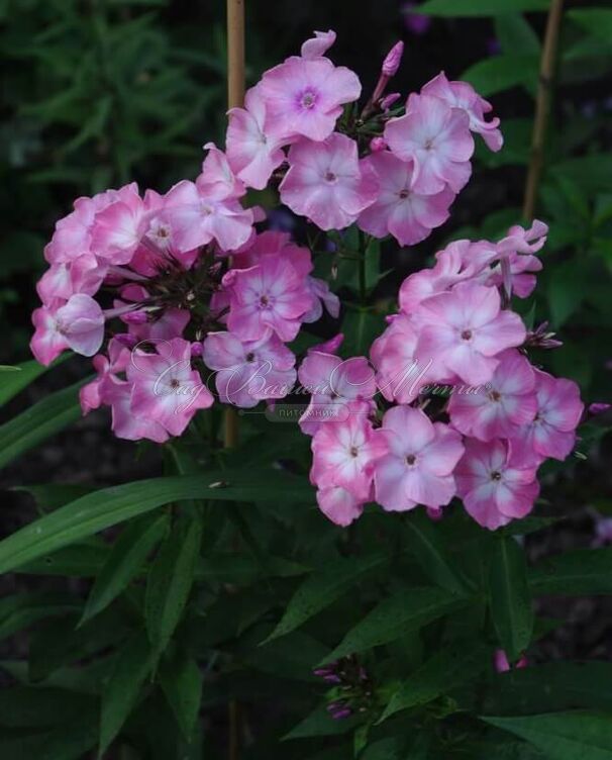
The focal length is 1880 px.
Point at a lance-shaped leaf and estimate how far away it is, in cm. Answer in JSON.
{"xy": [398, 619], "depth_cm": 64.4}
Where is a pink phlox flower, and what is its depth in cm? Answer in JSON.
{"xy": [466, 331], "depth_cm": 59.2}
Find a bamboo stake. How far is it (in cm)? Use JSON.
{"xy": [230, 412], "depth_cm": 69.8}
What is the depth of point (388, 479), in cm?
59.7
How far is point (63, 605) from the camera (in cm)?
73.4
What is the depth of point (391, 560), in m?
0.687
